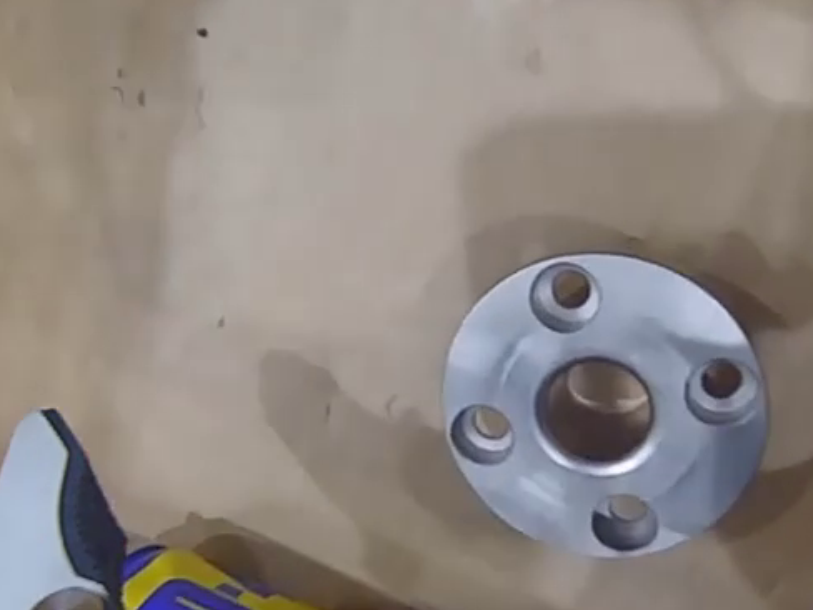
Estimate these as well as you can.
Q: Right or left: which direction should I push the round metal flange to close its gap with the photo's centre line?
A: left
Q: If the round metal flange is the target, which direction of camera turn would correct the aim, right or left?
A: right
